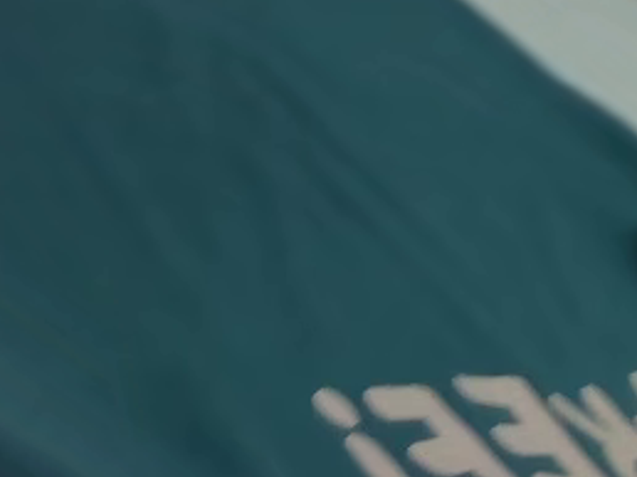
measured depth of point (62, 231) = 390 mm.
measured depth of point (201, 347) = 374 mm.
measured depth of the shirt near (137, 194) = 423 mm.
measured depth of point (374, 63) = 614 mm.
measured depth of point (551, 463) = 410 mm.
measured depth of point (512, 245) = 525 mm.
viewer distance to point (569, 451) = 422 mm.
